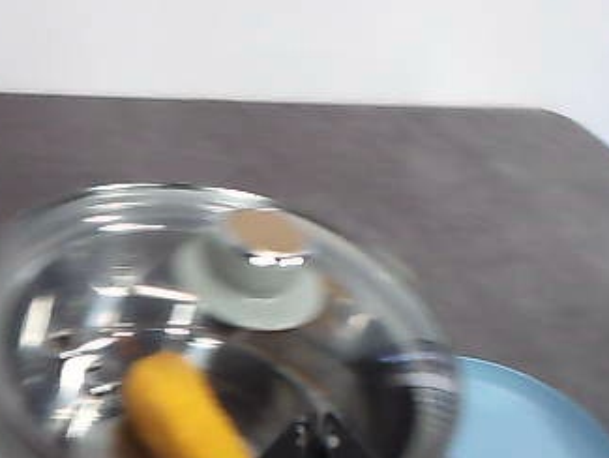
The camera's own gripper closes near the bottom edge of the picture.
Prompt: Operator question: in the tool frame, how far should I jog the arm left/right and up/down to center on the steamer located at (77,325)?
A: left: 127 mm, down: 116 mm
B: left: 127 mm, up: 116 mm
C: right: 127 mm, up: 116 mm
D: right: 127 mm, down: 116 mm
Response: A

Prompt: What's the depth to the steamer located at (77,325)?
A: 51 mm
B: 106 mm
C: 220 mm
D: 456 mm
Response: D

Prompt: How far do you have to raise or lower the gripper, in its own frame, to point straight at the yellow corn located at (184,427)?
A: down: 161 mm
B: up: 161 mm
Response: A

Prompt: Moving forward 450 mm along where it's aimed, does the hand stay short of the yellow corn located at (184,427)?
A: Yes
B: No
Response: B

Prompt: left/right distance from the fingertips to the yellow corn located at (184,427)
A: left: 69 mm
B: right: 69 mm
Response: A

